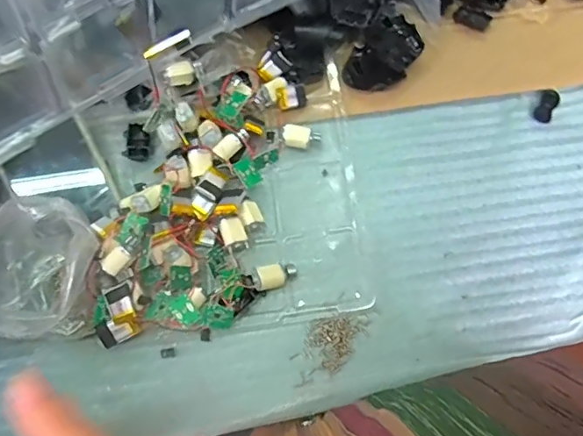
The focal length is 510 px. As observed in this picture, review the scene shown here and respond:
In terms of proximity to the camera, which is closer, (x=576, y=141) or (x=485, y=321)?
(x=485, y=321)

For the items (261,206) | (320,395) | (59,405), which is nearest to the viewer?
(59,405)

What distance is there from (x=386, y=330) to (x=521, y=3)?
382mm

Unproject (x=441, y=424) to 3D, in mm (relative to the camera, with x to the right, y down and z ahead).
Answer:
(74, 102, 251)

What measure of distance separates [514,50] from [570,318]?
28.2cm

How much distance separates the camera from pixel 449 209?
0.476 m

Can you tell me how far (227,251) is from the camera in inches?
17.80

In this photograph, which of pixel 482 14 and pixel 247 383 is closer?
pixel 247 383

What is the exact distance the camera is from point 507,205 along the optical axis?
1.555 feet

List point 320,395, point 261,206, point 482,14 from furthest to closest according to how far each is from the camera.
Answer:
point 482,14 → point 261,206 → point 320,395

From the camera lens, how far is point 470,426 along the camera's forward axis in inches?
9.43

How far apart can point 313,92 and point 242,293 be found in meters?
0.212

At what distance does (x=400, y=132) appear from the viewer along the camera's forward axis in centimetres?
50.5

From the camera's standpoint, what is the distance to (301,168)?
0.493 m

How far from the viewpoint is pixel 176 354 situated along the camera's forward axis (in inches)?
17.52

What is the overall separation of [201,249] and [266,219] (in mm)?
65

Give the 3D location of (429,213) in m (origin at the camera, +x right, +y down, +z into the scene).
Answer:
(0.130, -0.004, 0.474)

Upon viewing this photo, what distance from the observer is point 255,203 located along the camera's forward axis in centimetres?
47.2

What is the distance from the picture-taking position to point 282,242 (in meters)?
0.471

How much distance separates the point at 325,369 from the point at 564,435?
0.254 metres

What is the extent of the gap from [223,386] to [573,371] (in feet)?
0.953

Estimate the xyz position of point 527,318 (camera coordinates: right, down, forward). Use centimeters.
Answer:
(20.8, 8.8, 44.2)

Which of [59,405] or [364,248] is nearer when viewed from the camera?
[59,405]
